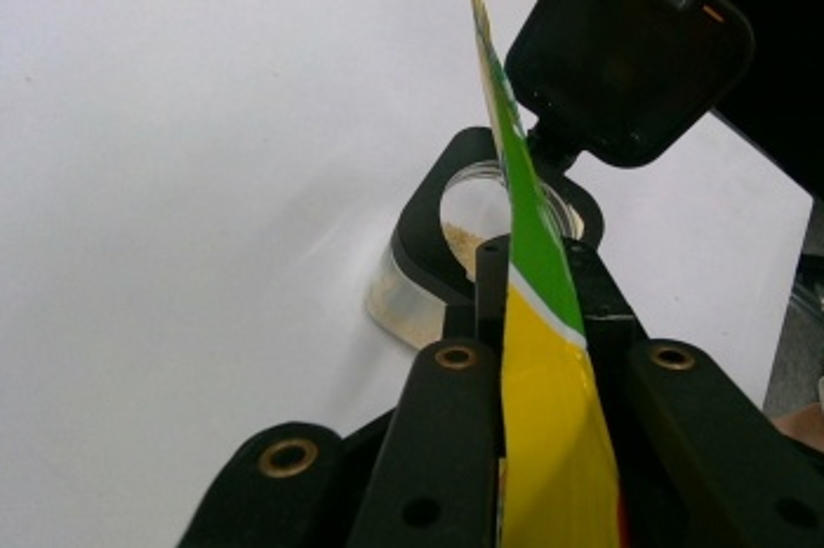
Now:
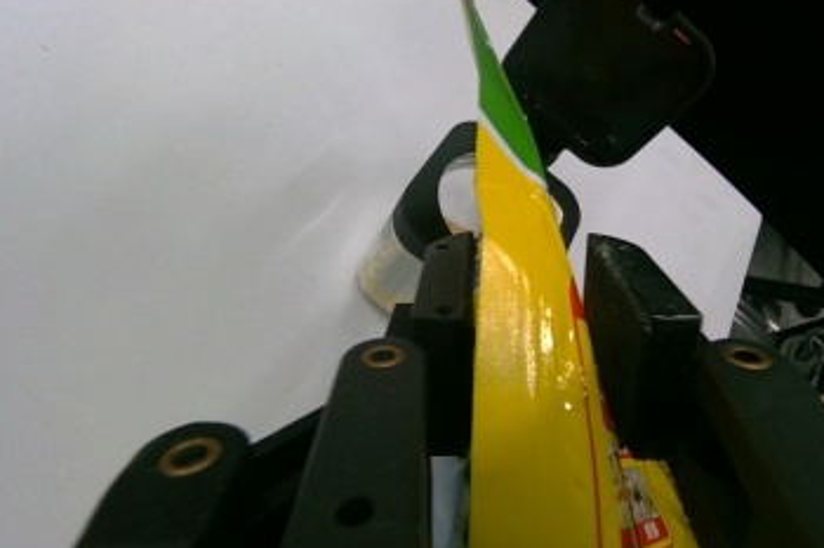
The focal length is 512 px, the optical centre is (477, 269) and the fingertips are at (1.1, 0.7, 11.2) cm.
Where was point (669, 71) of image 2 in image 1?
[700, 55]
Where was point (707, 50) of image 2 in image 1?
[744, 28]
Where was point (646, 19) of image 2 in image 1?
out of view
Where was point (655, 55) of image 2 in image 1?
[683, 36]
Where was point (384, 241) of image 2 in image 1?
[387, 268]
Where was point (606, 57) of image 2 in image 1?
[624, 43]
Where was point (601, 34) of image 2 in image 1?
[618, 16]
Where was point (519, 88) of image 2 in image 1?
[527, 87]
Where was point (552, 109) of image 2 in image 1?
[565, 105]
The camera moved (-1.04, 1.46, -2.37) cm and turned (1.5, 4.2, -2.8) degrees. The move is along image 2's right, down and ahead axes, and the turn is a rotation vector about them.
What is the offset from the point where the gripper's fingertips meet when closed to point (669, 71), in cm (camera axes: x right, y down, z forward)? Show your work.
Same point in image 1: (700, 55)
Lens distortion: small
Without the rotation = (700, 55) rotated by (-1.5, -4.2, 2.8) degrees = (664, 86)
Disparity in y = 86 − 71 = 15 px
Pixels from centre = 86 − 269 = -183 px
Depth = (focal length × move down − pixels from centre × move ahead) / disparity = (512 × 1.46 − (-183) × (-2.37)) / 15 = (747.52 − 433.71) / 15 = 313.81 / 15 = 20.9 cm
Right of the camera = (x − centre x) × depth / focal length = (669 − 477) × 20.9 / 512 = 7.8 cm
Down from the camera = (y − centre y) × depth / focal length = (71 − 269) × 20.9 / 512 = -8.1 cm
From the fingertips = (right, down, depth) − fingertips = (7.8, -8.1, 20.9) − (1.1, 0.7, 11.2) = (6.7, -8.8, 9.7) cm
Between the fingers? no
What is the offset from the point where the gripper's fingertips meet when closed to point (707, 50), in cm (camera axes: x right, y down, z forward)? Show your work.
Same point in image 1: (744, 28)
Lens distortion: small
Without the rotation = (744, 28) rotated by (-1.5, -4.2, 2.8) degrees = (706, 64)
Disparity in y = 64 − 50 = 14 px
Pixels from centre = 64 − 269 = -205 px
Depth = (focal length × move down − pixels from centre × move ahead) / disparity = (512 × 1.46 − (-205) × (-2.37)) / 14 = (747.52 − 485.85) / 14 = 261.67 / 14 = 18.7 cm
Right of the camera = (x − centre x) × depth / focal length = (707 − 477) × 18.7 / 512 = 8.4 cm
Down from the camera = (y − centre y) × depth / focal length = (50 − 269) × 18.7 / 512 = -8.0 cm
From the fingertips = (right, down, depth) − fingertips = (8.4, -8.0, 18.7) − (1.1, 0.7, 11.2) = (7.3, -8.7, 7.5) cm
Between the fingers? no
